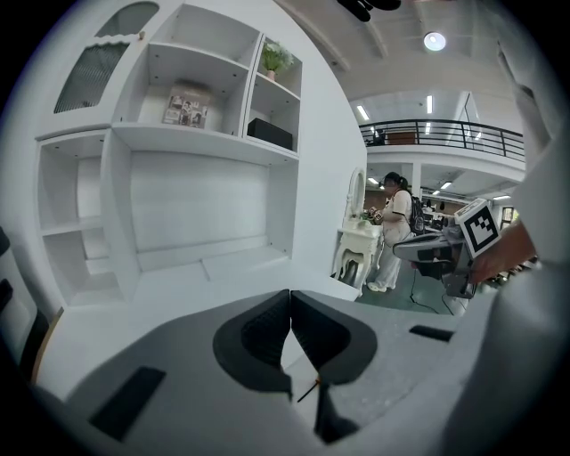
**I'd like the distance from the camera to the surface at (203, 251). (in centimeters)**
Somewhere near 57.5cm.

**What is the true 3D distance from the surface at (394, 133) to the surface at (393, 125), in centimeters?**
About 30.0cm apart.

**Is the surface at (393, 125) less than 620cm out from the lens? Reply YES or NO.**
YES

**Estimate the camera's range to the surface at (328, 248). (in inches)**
The camera is 57.4in from the surface at (328, 248).

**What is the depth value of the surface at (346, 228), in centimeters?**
The depth is 157.7cm.

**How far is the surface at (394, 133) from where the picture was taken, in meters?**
Maybe 2.784m.

